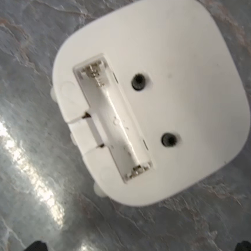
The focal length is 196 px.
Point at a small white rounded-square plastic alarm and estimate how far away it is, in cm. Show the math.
Pixel: (190, 103)
Endpoints: (72, 137), (233, 60)
Apparent span = √((233 − 72)² + (137 − 60)²) = 178 px
True span ≈ 8.8 cm
Distance = focal length × true span ÷ apparent span = 196 × 8.8 ÷ 178 = 9.7 cm
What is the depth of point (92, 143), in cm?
9.5
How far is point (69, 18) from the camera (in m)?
0.129
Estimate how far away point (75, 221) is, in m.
0.131
